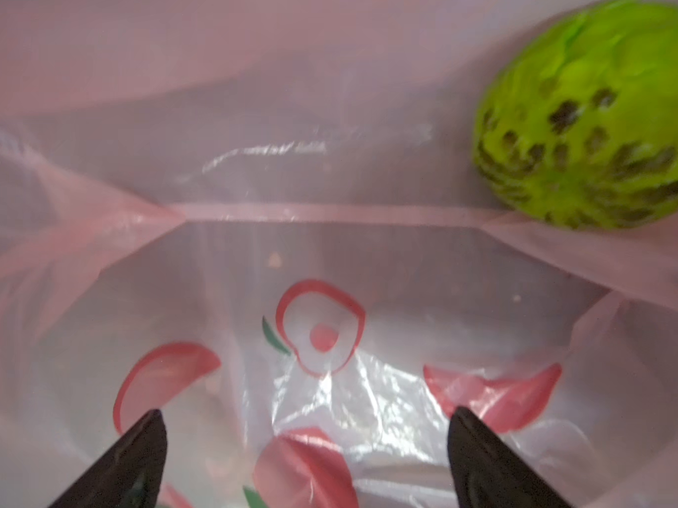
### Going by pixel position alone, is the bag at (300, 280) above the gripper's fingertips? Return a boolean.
True

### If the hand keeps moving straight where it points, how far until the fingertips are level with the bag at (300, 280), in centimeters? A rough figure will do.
10 cm

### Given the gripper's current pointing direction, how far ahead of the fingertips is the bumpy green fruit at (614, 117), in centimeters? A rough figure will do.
4 cm

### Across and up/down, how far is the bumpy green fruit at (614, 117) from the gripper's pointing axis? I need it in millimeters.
Right 89 mm / up 74 mm

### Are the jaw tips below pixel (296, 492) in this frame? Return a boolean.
False

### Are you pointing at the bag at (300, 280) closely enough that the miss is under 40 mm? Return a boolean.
True

